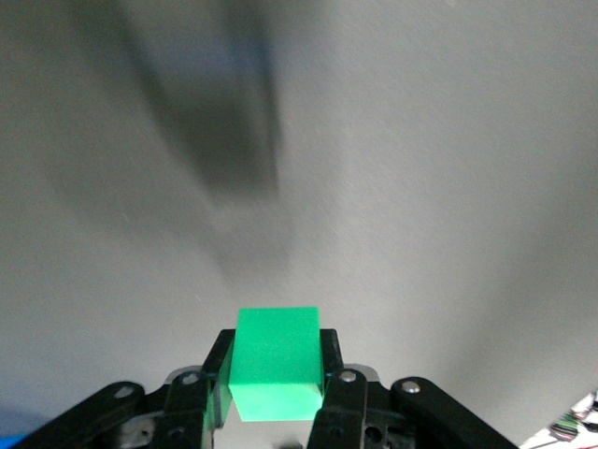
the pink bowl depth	not in the image
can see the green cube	true
